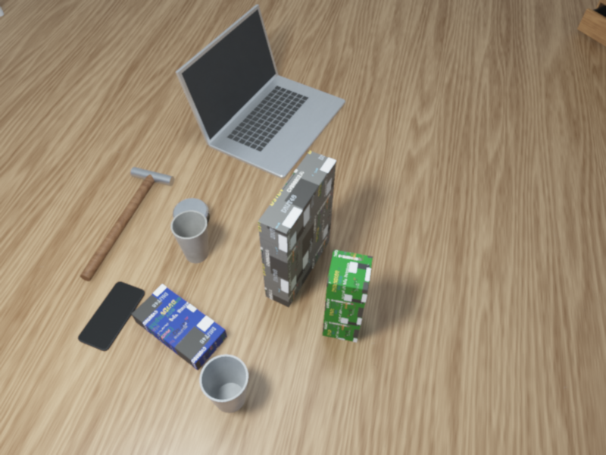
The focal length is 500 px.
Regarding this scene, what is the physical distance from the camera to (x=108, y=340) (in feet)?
3.39

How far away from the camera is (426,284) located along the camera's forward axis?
3.698ft

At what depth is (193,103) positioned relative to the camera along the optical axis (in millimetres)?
1290

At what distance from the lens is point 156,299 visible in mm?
1056

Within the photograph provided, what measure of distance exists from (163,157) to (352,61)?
692 millimetres

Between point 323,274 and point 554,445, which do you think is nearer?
point 554,445

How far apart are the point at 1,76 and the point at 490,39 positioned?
5.197 feet

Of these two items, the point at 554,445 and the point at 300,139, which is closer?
the point at 554,445

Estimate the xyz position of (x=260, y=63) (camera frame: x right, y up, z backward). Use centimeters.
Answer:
(-12.3, 48.0, -147.8)

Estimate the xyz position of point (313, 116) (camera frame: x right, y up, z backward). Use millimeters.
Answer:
(29, 318, -1447)

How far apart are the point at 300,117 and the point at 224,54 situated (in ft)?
0.88

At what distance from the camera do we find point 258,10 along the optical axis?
4.648 feet

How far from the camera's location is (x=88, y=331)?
1.04 meters

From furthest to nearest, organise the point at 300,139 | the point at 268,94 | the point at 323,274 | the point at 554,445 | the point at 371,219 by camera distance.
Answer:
the point at 268,94 → the point at 300,139 → the point at 371,219 → the point at 323,274 → the point at 554,445

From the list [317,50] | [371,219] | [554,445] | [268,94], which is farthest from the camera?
[317,50]

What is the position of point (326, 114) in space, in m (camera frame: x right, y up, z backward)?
(0.069, 0.326, -1.454)

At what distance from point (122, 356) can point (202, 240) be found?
0.28 meters

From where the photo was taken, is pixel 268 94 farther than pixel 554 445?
Yes

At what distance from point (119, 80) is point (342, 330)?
107.3 cm

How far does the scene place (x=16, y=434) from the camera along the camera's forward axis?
36.52 inches

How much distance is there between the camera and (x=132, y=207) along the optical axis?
1.23m

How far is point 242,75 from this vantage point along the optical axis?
4.661ft

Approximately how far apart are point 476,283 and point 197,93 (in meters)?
0.82
